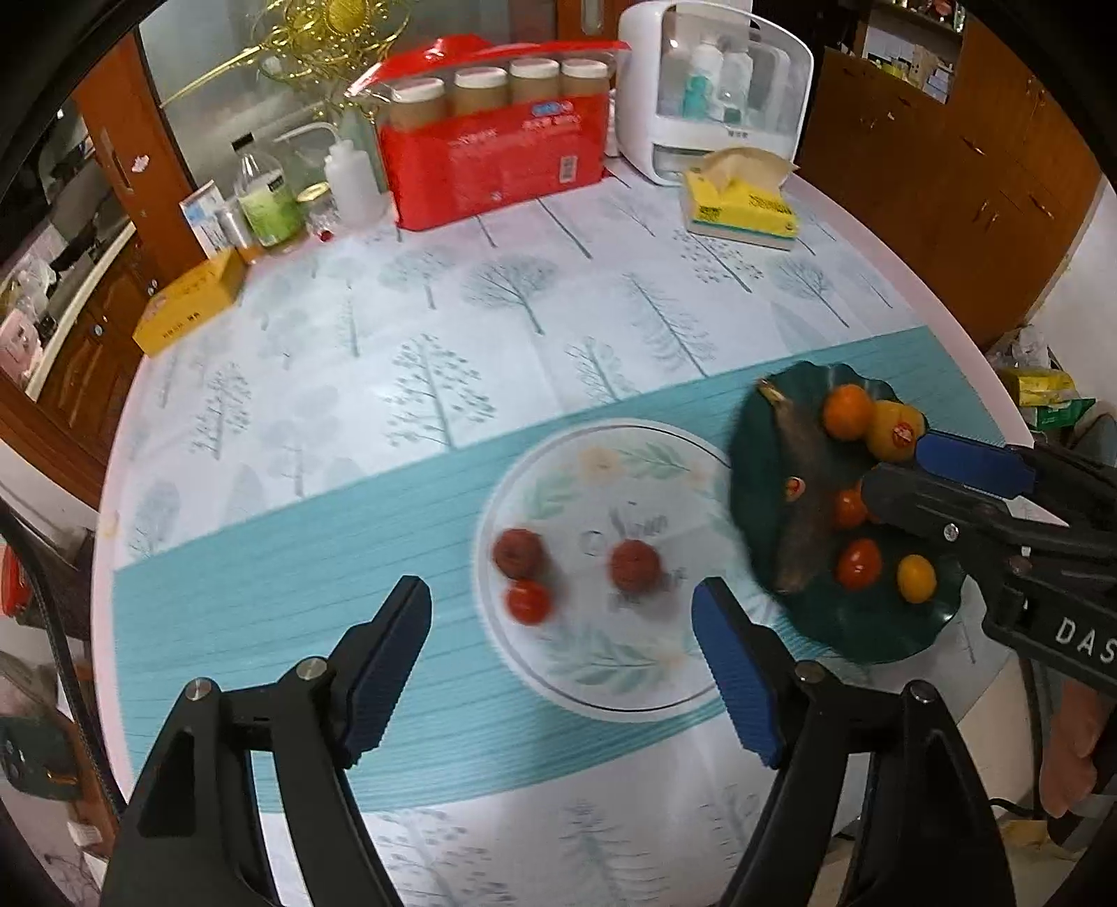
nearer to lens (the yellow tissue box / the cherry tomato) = the cherry tomato
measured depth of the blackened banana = 0.238 m
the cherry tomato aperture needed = 0.027 m
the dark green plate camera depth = 0.275 m
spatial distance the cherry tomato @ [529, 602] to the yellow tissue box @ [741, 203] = 0.458 m
